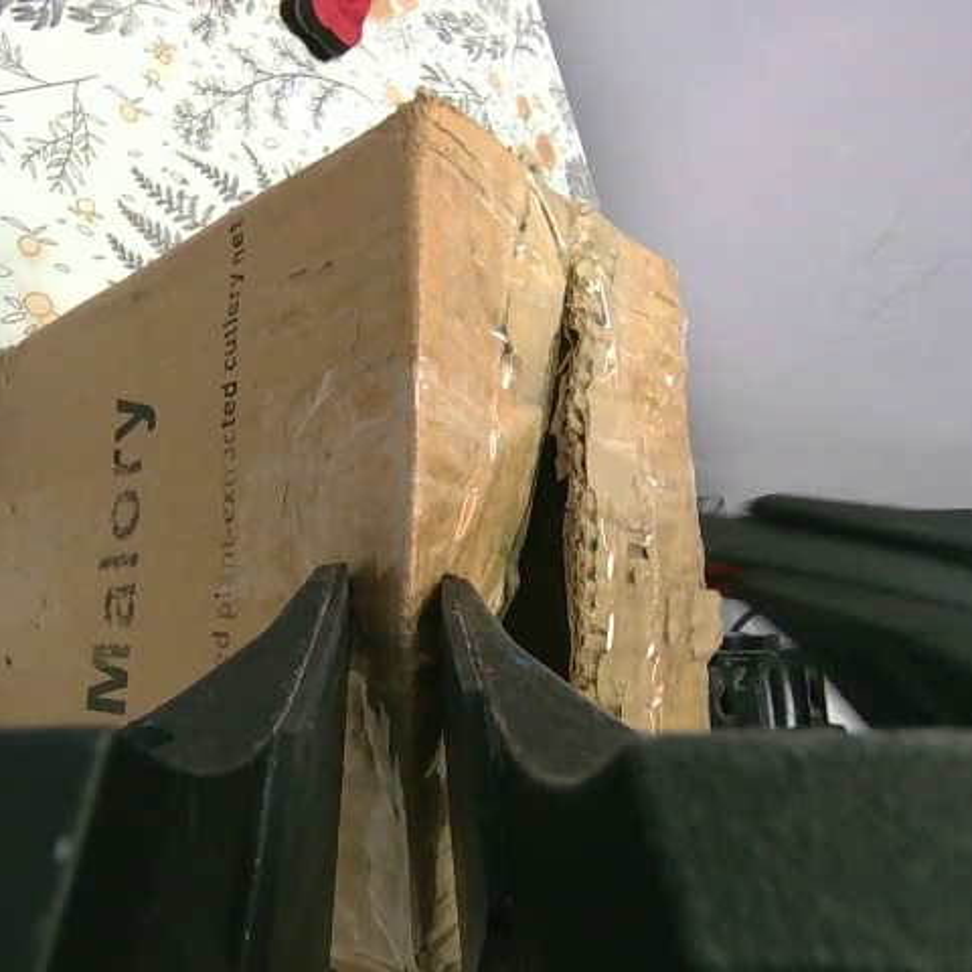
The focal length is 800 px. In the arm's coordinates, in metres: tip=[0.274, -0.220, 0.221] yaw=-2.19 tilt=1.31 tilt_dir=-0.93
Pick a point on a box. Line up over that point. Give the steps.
Box: at (335, 379)
Going straight down, the gripper lands at: (11, 644)
Gap right in the picture ≈ -0.017 m (as if seen from straight overhead; perspective puts the point's pixel right of the landing spot)
Gap up in the picture ≈ 0.037 m
Picture right, in the arm's axes = (cos(yaw), sin(yaw)) = (cos(-2.19), sin(-2.19)) = (-0.580, -0.814)
Picture up, in the arm's axes = (-sin(yaw), cos(yaw)) = (0.814, -0.580)
Move = gap right * picture right + gap up * picture up = -0.017 * (-0.580, -0.814) + 0.037 * (0.814, -0.580) = (0.040, -0.008) m
Goal = tip + move = (0.274, -0.220) + (0.040, -0.008) = (0.314, -0.228) m
Distance to move = sqrt(0.040^2 + (-0.008)^2) = 0.041 m
Lined up already (within 0.02 m)? 0.041 >= 0.02, so no
